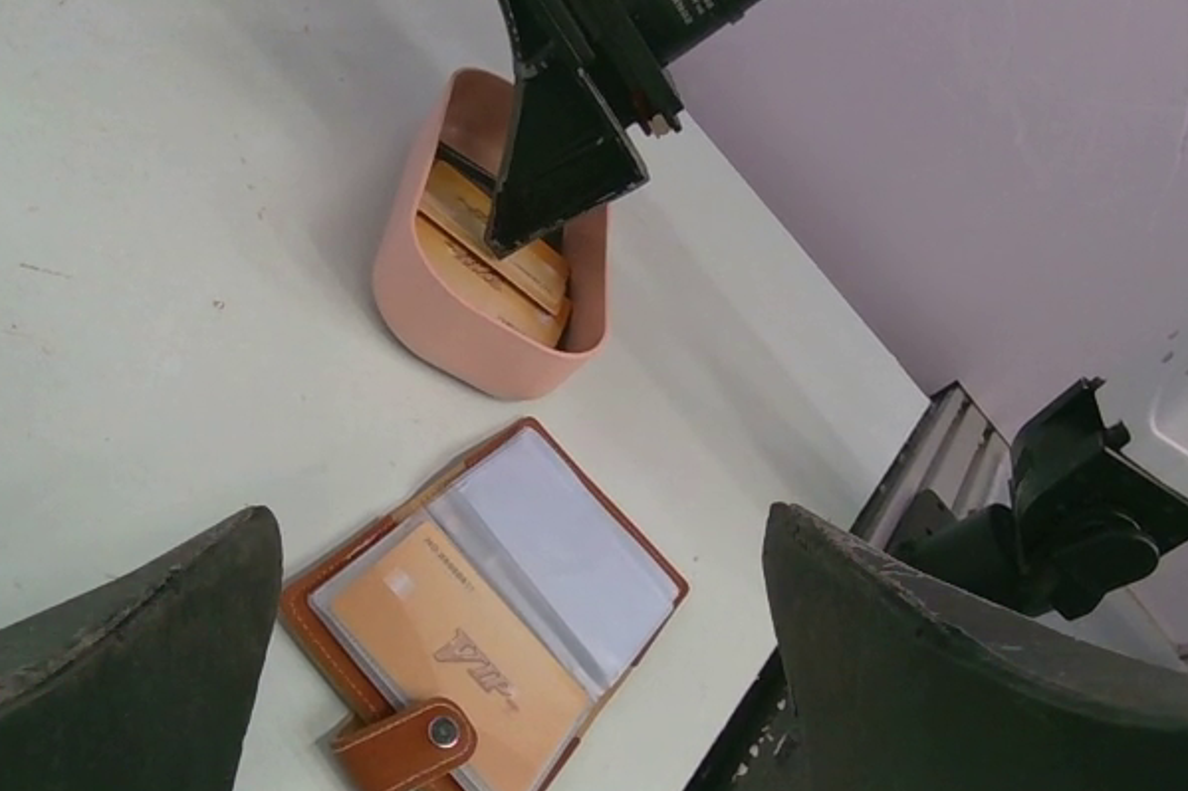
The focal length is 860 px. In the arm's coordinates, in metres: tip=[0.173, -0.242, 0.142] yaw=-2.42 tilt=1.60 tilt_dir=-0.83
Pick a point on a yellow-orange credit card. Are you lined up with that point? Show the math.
Yellow-orange credit card: at (423, 613)
Going straight down, the gripper lands at: (242, 761)
Offset right in the picture ≈ 0.045 m
Offset up in the picture ≈ 0.055 m
Picture right, in the arm's axes = (cos(yaw), sin(yaw)) = (cos(-2.42), sin(-2.42)) = (-0.751, -0.661)
Picture up, in the arm's axes = (-sin(yaw), cos(yaw)) = (0.661, -0.751)
Move = offset right × picture right + offset up × picture up = 0.045 × (-0.751, -0.661) + 0.055 × (0.661, -0.751) = (0.003, -0.071) m
Goal = tip + move = (0.173, -0.242) + (0.003, -0.071) = (0.176, -0.313) m
Distance to move = √(0.003² + (-0.071)²) = 0.071 m
Lined up (within 0.02 m)? 0.071 ≥ 0.02, so no
